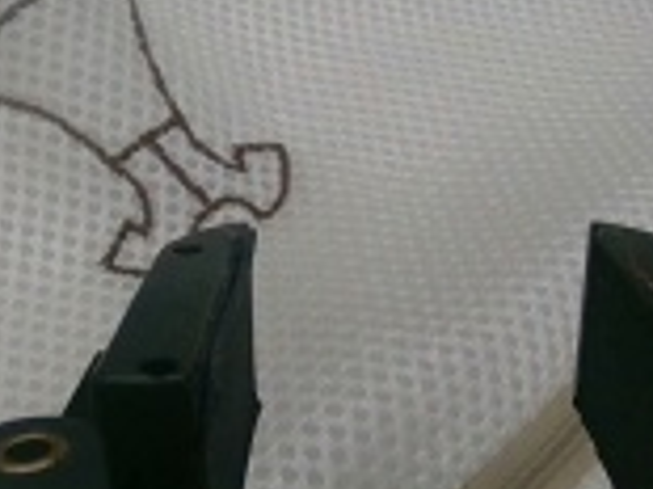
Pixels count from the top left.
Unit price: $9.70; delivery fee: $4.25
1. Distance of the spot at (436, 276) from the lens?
18.8 centimeters
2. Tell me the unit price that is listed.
The unit price is $9.70.
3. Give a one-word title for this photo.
Fabric
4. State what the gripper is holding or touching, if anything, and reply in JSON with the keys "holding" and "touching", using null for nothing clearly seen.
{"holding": null, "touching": null}
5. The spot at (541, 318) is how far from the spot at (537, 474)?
3.3 centimeters
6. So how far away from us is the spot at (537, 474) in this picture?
16.4 centimeters
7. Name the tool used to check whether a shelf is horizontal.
A spirit level is used to check whether a shelf is horizontal.
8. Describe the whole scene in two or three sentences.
Two dark gripper jaws stand apart in front of a pale, dimpled, fabric-like surface. A brown line drawing runs across the upper left of the surface. A beige strip crosses the lower right, partly hidden by the right jaw.
